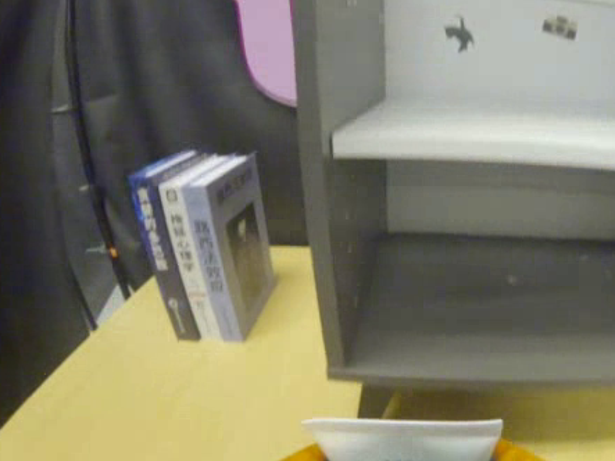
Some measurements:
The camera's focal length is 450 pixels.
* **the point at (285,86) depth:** 66.5cm
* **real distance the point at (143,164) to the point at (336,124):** 57.5cm
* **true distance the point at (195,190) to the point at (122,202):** 39.9cm
